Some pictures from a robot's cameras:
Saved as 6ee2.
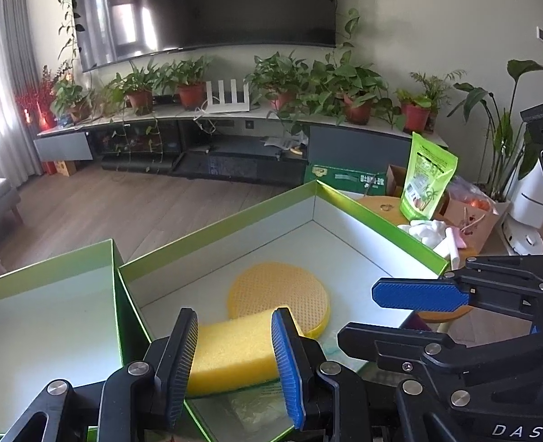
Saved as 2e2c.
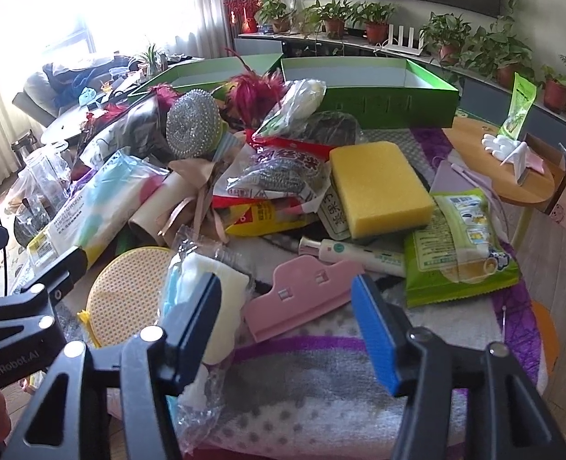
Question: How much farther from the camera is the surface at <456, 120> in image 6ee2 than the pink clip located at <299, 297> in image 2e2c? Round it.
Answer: 1.0 meters.

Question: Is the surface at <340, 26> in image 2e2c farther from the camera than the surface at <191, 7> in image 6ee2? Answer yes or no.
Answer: Yes.

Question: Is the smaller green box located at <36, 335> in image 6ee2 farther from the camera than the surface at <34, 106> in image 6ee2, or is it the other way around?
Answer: The surface at <34, 106> in image 6ee2.

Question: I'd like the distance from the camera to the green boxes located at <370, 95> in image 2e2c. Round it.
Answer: Roughly 0.3 meters.

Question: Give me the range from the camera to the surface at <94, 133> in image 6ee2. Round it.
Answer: Roughly 1.5 meters.

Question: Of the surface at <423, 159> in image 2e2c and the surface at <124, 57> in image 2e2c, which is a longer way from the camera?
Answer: The surface at <124, 57> in image 2e2c.

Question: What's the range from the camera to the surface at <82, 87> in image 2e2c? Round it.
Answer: Roughly 1.2 meters.

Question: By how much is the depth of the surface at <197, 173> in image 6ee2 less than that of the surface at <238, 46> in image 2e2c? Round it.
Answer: 0.8 meters.

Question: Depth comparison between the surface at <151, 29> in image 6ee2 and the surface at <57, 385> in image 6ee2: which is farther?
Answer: The surface at <151, 29> in image 6ee2.

